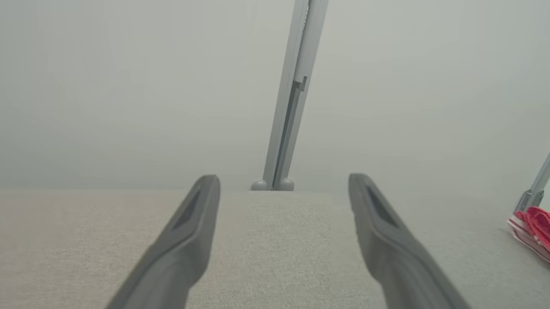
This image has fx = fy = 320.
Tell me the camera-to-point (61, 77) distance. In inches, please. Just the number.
22.5

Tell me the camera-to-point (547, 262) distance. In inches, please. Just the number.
16.0

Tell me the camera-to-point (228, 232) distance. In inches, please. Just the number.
13.9

